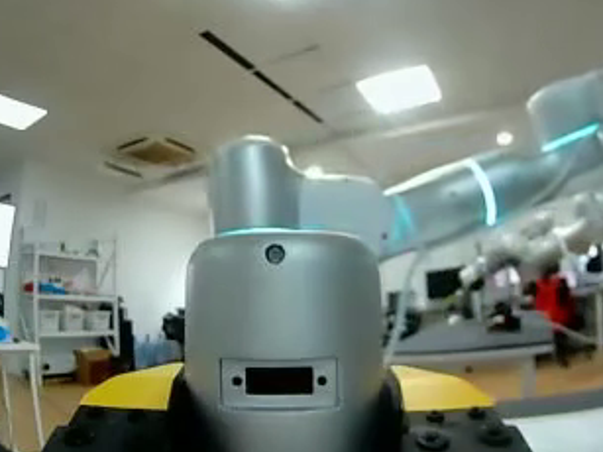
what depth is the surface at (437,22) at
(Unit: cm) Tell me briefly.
246 centimeters, roughly.
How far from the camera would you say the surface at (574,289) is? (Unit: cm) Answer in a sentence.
It's about 370 centimeters away.
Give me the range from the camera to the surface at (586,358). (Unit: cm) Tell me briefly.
Depth: 344 centimeters.
